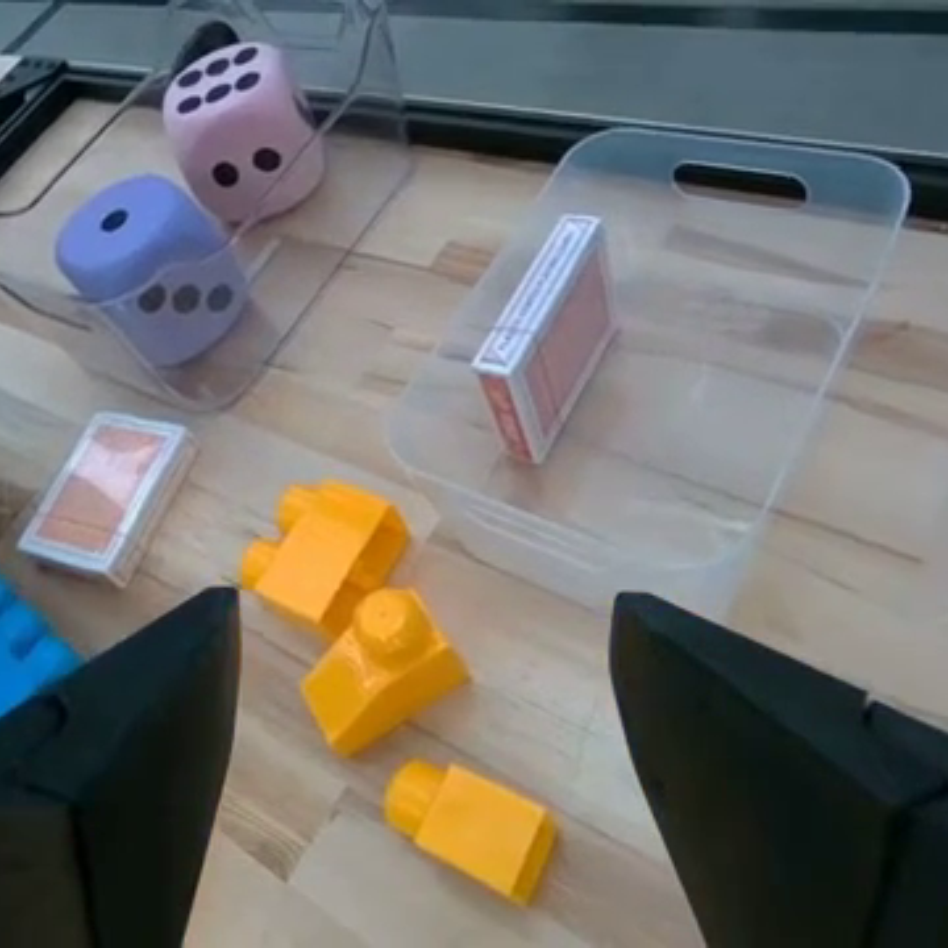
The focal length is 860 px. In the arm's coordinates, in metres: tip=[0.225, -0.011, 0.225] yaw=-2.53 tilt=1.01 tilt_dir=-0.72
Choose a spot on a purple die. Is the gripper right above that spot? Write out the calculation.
Purple die: at (146, 259)
Spot straight below the gripper: (622, 904)
Error right in the picture: about -0.187 m
Error up in the picture: about 0.307 m
Picture right, in the arm's axes = (cos(yaw), sin(yaw)) = (cos(-2.53), sin(-2.53)) = (-0.819, -0.574)
Picture up, in the arm's axes = (-sin(yaw), cos(yaw)) = (0.574, -0.819)
Move = error right * picture right + error up * picture up = -0.187 * (-0.819, -0.574) + 0.307 * (0.574, -0.819) = (0.329, -0.144) m
New position = tip + move = (0.225, -0.011) + (0.329, -0.144) = (0.554, -0.155) m
Length of the move = sqrt(0.329^2 + (-0.144)^2) = 0.359 m
Lined up (within 0.02 m)? 0.359 >= 0.02, so no
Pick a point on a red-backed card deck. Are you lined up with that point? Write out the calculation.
Red-backed card deck: at (554, 327)
Spot straight below the gripper: (622, 904)
Error right in the picture: about 0.013 m (as if seen from straight overhead; perspective puts the point's pixel left of the landing spot)
Error up in the picture: about 0.215 m
Picture right, in the arm's axes = (cos(yaw), sin(yaw)) = (cos(-2.53), sin(-2.53)) = (-0.819, -0.574)
Picture up, in the arm's axes = (-sin(yaw), cos(yaw)) = (0.574, -0.819)
Move = error right * picture right + error up * picture up = 0.013 * (-0.819, -0.574) + 0.215 * (0.574, -0.819) = (0.113, -0.184) m
New position = tip + move = (0.225, -0.011) + (0.113, -0.184) = (0.338, -0.195) m
Length of the move = sqrt(0.113^2 + (-0.184)^2) = 0.216 m
Lined up (within 0.02 m)? 0.216 >= 0.02, so no
